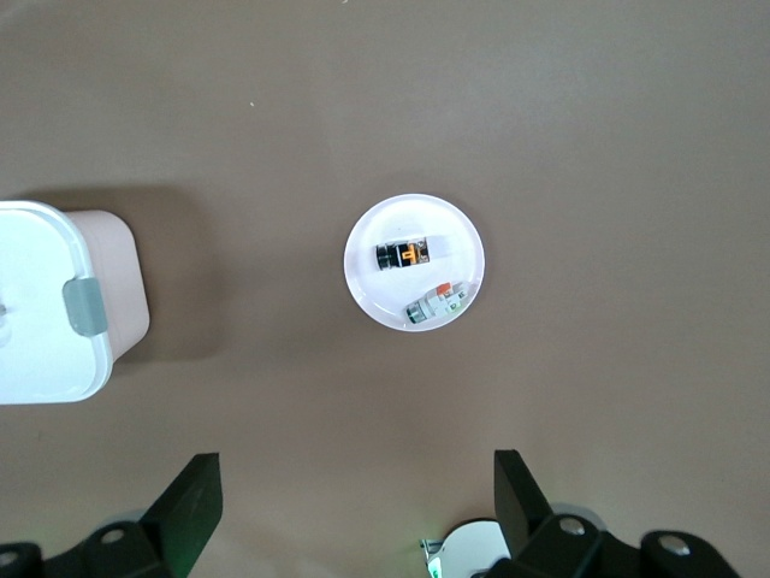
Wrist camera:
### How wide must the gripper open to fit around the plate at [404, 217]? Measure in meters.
0.185

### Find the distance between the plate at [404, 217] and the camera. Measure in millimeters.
611

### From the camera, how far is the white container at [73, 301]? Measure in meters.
0.511

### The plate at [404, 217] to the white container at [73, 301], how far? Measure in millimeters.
398

